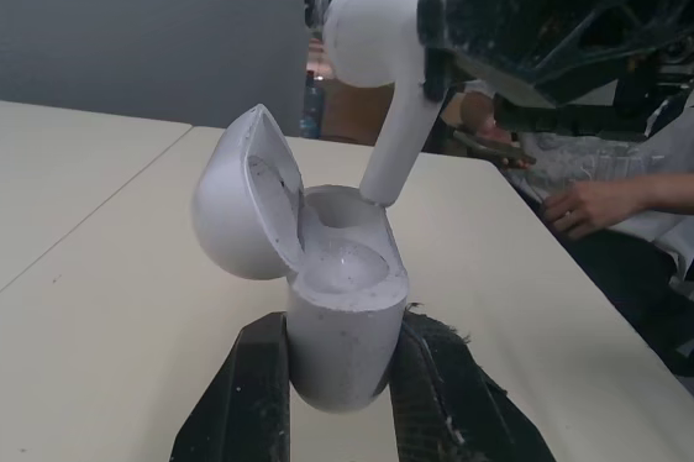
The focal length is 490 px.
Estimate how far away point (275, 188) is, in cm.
8.2
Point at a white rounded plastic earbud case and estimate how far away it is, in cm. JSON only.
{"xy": [325, 239], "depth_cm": 8.7}
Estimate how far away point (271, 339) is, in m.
0.080
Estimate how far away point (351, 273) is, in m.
0.080
